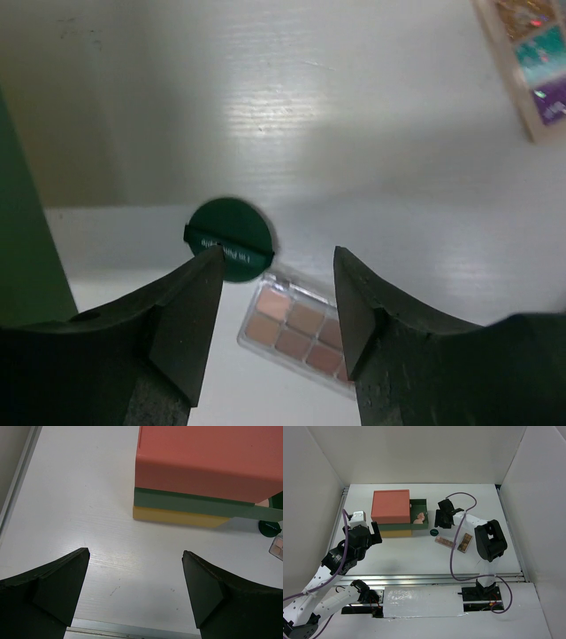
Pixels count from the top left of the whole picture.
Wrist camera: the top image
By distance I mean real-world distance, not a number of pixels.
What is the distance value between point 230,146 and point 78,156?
0.326 feet

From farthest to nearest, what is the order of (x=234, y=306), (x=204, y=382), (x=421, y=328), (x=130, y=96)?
(x=204, y=382) > (x=234, y=306) > (x=130, y=96) > (x=421, y=328)

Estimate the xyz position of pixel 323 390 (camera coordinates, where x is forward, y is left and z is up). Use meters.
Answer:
(0.224, -0.021, -0.117)

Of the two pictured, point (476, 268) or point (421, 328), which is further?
point (476, 268)

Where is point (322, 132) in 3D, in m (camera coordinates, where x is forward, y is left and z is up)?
(0.175, -0.016, 0.039)

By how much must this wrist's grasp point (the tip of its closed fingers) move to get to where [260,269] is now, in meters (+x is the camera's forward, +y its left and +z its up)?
(0.049, 0.011, -0.014)

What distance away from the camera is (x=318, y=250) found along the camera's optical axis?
195mm

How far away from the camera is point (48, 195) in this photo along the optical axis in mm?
223

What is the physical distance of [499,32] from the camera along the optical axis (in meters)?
0.144

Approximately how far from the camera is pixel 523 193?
0.539ft

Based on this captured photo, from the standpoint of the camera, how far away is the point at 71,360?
1.95 inches

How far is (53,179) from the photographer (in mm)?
218

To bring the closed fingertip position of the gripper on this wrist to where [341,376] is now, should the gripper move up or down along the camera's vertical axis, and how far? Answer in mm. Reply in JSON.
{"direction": "down", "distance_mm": 83}

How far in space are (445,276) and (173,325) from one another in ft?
0.487

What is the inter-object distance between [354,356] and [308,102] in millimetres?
120

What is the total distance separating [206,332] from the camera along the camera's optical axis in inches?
4.76

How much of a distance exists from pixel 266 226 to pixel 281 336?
72 mm

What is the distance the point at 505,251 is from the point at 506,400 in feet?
0.535

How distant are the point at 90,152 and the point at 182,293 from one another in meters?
0.155

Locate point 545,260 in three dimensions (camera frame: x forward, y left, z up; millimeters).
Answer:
(171, -127, -25)

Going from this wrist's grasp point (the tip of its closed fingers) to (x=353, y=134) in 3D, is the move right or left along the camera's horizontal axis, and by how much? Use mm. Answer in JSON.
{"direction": "right", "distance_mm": 37}

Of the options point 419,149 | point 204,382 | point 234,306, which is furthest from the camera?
point 204,382

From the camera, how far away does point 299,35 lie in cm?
16.4

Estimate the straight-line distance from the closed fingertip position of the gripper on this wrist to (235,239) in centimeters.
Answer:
5.4

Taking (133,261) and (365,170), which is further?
(133,261)

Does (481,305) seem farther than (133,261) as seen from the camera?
No

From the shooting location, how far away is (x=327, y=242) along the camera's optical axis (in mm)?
192
